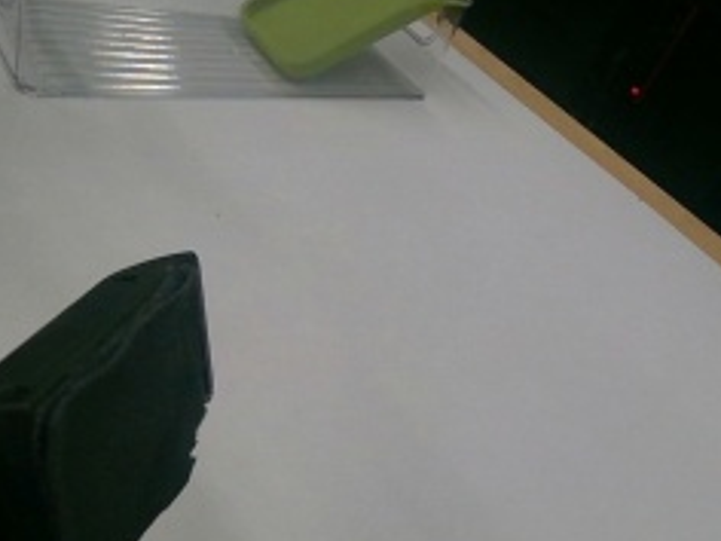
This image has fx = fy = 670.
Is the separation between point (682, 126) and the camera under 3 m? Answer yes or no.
Yes.
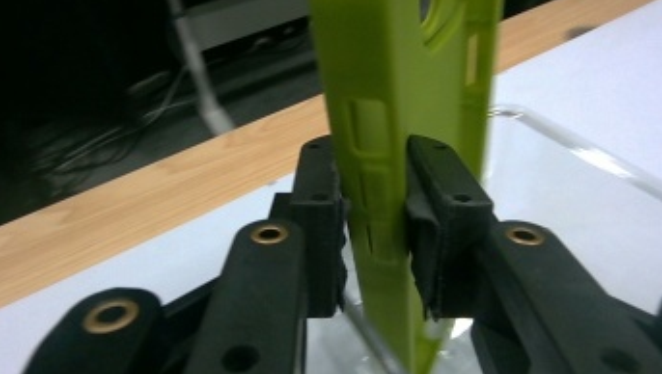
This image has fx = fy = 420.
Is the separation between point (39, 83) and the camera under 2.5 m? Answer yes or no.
Yes.
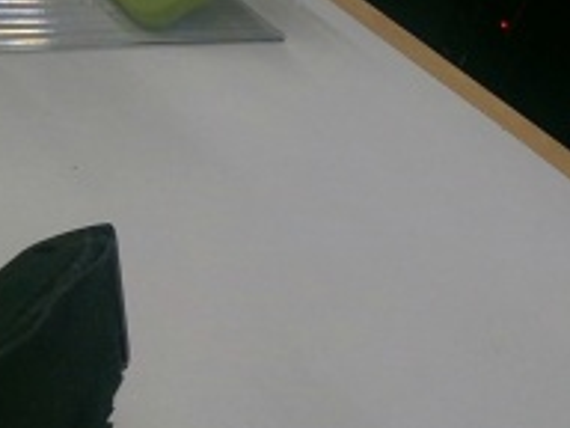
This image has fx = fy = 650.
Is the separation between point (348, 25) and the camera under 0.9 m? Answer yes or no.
Yes.
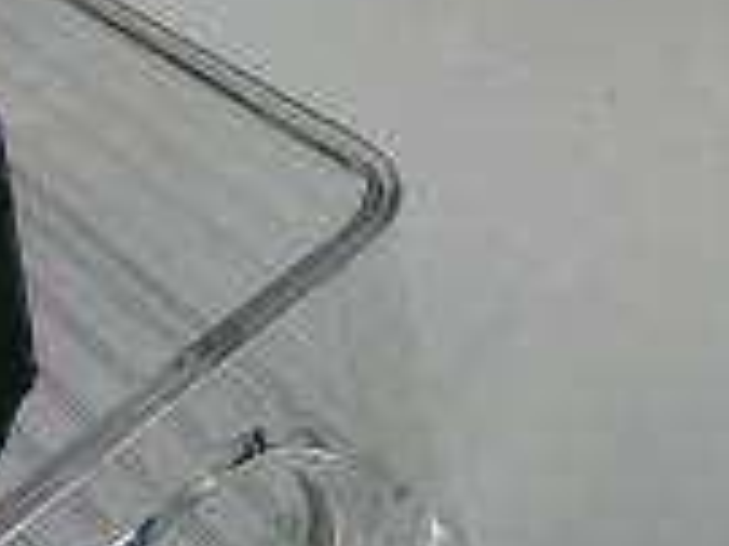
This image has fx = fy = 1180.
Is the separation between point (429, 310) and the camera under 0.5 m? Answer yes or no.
Yes.
